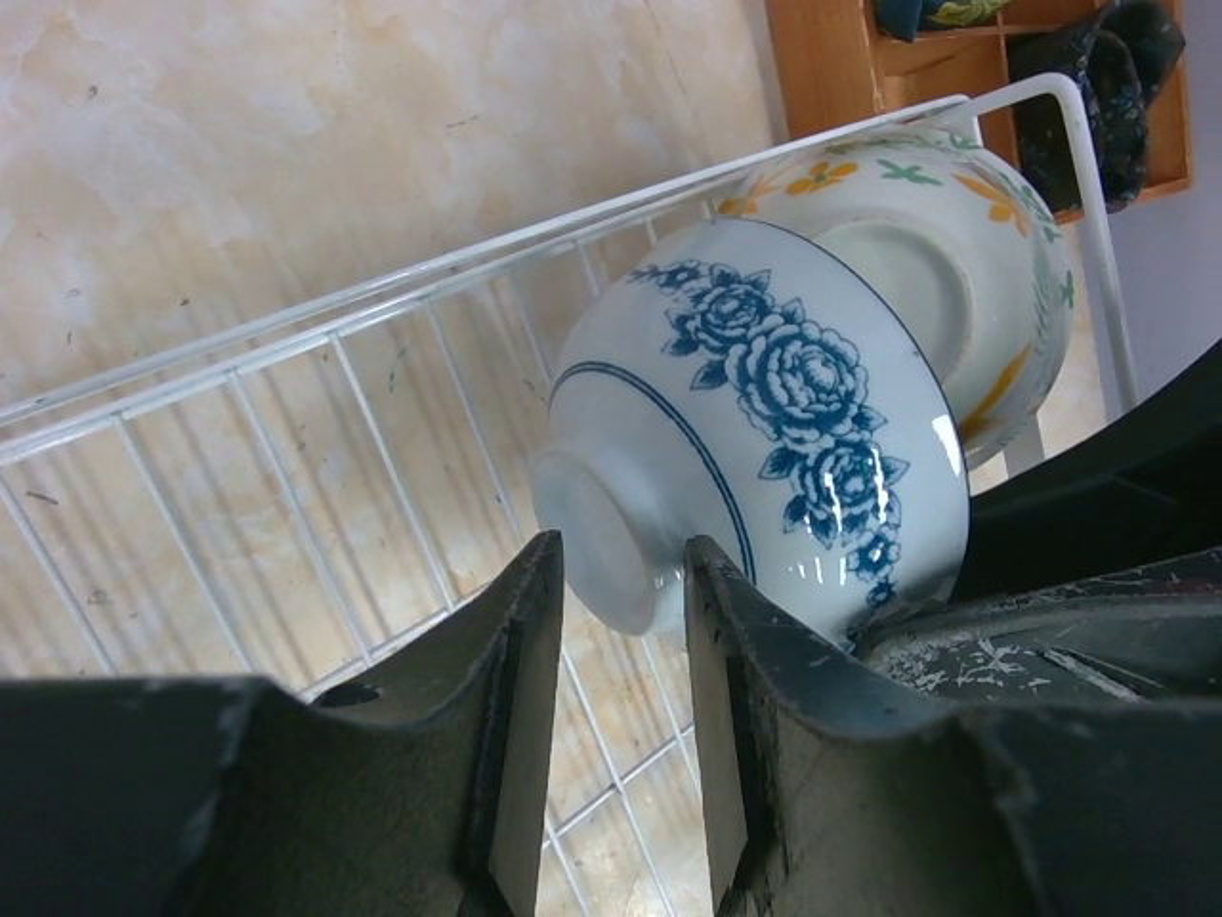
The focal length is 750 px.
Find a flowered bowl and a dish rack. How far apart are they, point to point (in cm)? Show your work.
Flowered bowl: at (745, 400), depth ≈ 14.2 cm
Dish rack: at (264, 495), depth ≈ 22.8 cm
Offset across the image ≈ 13.5 cm
Depth offset = 22.8 - 14.2 = 8.6 cm
Straight-line distance = sqrt(offset across the image^2 + depth offset^2) = sqrt(13.5^2 + 8.6^2) = 16.0 cm
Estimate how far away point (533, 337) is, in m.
0.27
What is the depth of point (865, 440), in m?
0.14
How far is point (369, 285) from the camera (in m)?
0.23
